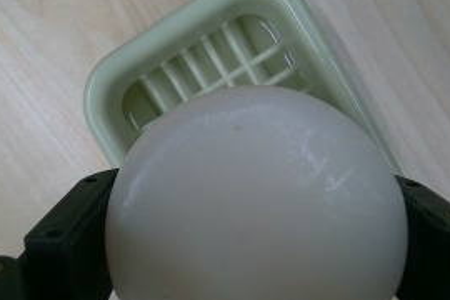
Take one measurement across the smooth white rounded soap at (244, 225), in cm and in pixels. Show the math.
True size ~ 6.4 cm
Endpoints: (107, 225), (405, 225)
Size in the image = 405 - 107 = 298 px
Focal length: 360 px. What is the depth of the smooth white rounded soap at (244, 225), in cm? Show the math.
Depth = focal length * true size / size in the image = 360 * 6.4 / 298 = 7.7 cm
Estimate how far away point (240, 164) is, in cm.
7.1
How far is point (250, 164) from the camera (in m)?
0.071
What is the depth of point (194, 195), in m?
0.072
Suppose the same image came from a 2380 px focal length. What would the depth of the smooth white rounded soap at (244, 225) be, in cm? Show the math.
Depth = focal length * true size / size in the image = 2380 * 6.4 / 298 = 51.1 cm
